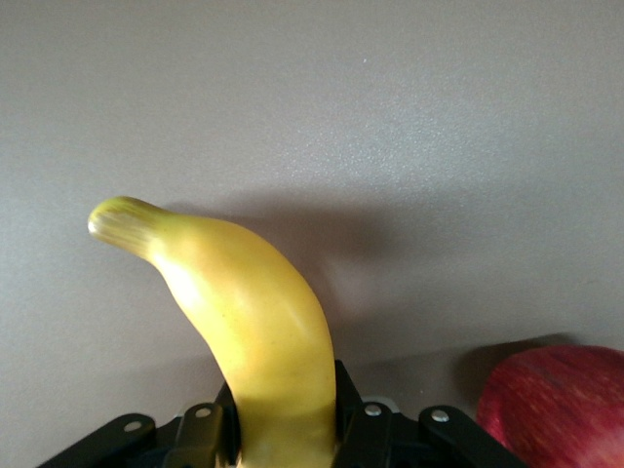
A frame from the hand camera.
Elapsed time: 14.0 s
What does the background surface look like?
It is a plain, smooth grey surface with some soft shadows on it.
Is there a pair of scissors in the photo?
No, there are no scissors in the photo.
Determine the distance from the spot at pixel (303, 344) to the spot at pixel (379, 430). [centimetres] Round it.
3 centimetres
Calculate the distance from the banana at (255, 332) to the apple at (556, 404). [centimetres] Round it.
9 centimetres
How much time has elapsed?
The elapsed time is 14.0 seconds.
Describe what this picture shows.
A yellow banana stands between the black jaws of a gripper, with part of a red apple at the lower right, against a plain grey surface.
